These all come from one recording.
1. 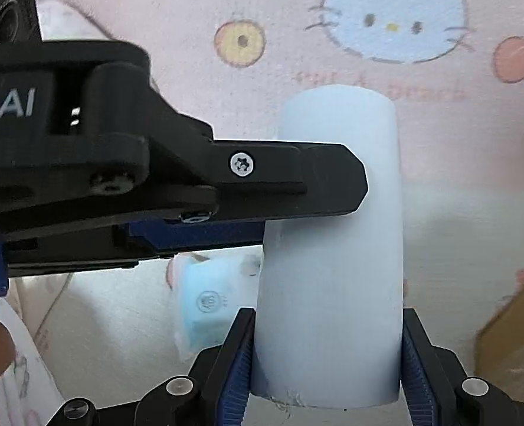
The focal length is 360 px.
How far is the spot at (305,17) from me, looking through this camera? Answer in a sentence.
It's 36.8 centimeters away.
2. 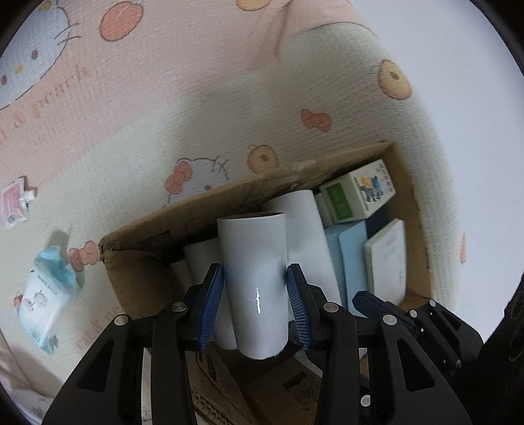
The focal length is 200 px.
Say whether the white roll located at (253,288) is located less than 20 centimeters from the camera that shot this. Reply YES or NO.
YES.
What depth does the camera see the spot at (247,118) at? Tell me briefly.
Roughly 30.7 centimeters.
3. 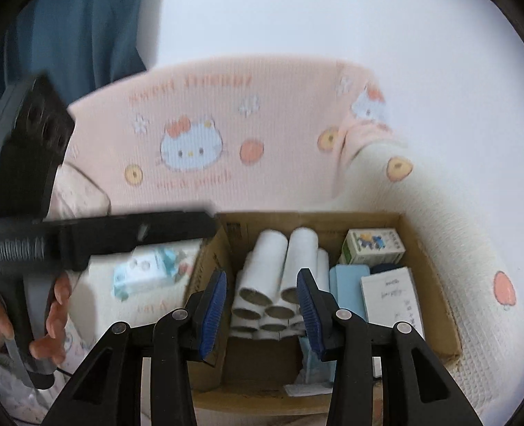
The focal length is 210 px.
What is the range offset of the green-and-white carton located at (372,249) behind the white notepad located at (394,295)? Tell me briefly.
5.3 centimeters.
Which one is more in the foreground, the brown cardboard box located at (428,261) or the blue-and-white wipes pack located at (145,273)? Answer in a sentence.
The brown cardboard box is closer to the camera.
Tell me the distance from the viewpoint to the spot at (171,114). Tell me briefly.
Depth: 47.7 centimeters.
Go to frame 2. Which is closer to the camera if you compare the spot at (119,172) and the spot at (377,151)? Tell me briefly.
Looks like the spot at (377,151).
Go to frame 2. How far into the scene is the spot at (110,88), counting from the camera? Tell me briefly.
Maybe 18.7 centimeters.
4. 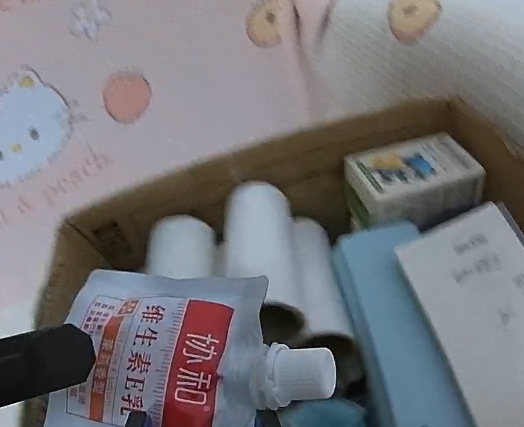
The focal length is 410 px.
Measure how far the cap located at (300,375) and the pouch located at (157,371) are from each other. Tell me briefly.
Straight line: 4.8 centimeters.
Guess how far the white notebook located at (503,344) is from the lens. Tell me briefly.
Looks like 16.7 centimeters.
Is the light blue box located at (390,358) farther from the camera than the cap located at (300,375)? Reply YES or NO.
YES.
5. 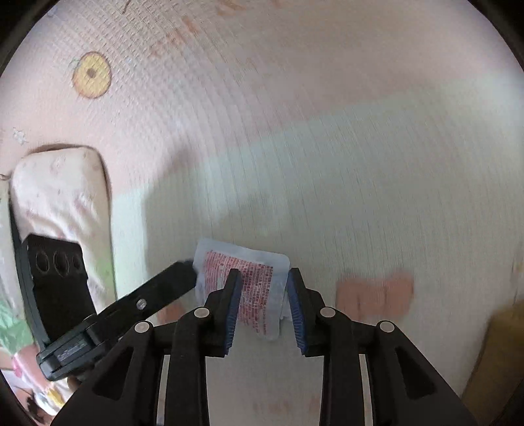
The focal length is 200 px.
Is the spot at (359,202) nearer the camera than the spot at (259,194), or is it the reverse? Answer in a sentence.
The spot at (359,202) is the nearer one.
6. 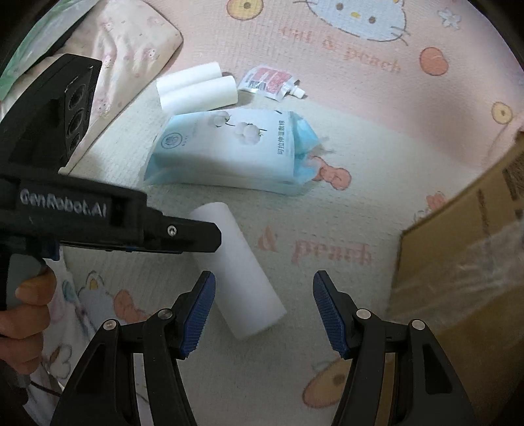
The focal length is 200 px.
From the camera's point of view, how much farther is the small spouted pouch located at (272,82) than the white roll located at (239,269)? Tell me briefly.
Roughly 12.3 centimeters.
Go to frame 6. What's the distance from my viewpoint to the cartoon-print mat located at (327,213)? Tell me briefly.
Roughly 19.5 centimeters from the viewpoint.
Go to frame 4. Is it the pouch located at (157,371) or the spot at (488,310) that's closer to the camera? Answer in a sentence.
The pouch located at (157,371) is nearer the lens.
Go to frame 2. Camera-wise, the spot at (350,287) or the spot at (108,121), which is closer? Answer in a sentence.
That would be the spot at (350,287).
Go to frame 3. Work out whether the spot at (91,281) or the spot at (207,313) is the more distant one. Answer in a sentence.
The spot at (91,281) lies farther out.
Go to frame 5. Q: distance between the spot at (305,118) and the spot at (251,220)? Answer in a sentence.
I'd say 9.8 centimeters.
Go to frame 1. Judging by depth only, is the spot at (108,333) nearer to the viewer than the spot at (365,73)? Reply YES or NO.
YES.
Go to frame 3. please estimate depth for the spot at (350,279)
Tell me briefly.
Looks like 24.4 centimeters.
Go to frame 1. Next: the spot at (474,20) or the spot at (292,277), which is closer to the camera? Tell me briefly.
The spot at (292,277), I think.
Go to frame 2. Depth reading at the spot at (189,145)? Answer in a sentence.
It's roughly 27.1 centimeters from the lens.
